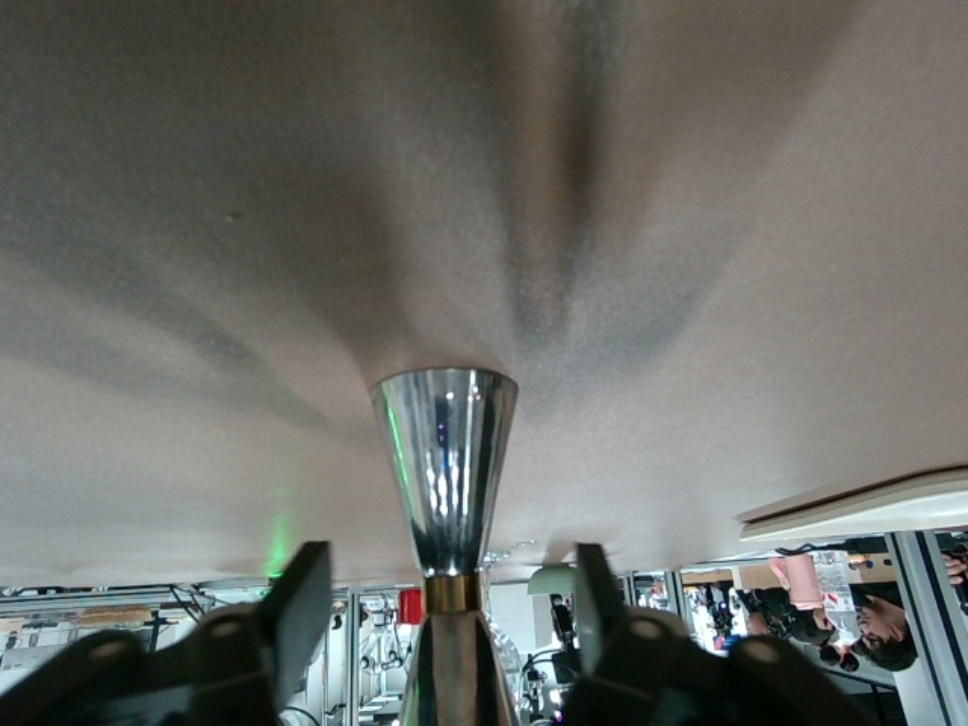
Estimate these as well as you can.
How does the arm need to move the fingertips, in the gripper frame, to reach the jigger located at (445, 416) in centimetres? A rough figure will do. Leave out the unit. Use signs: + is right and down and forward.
+0, -5, -1
